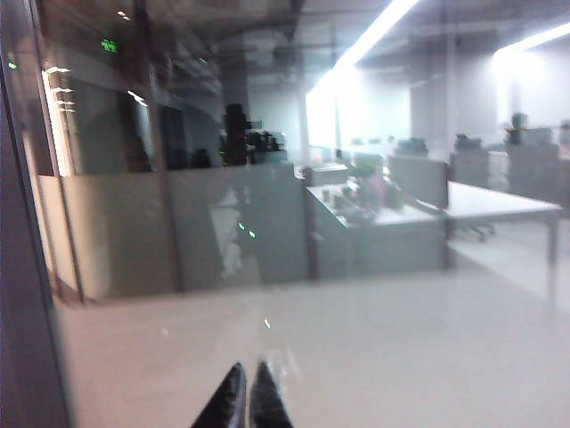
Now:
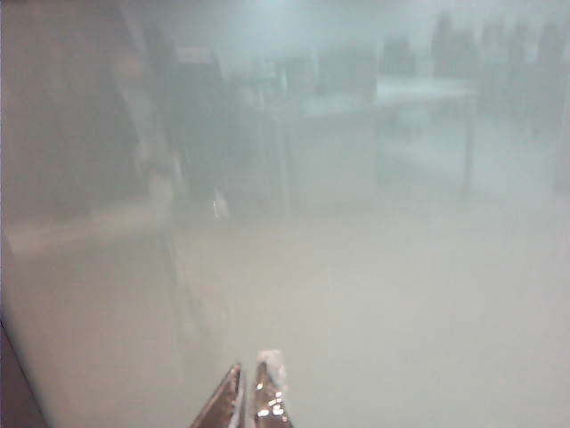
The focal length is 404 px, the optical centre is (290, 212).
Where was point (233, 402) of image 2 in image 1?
on the gripper
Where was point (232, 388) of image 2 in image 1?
on the gripper
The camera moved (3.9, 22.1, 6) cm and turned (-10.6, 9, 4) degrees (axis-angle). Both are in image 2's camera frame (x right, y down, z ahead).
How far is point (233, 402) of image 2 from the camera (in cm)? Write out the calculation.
Same point in image 1: it moves with the camera, so can't triangulate
Depth by eye ~ 8.2 cm
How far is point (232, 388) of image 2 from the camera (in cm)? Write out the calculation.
Same point in image 1: it moves with the camera, so can't triangulate
Depth by eye ~ 8.5 cm
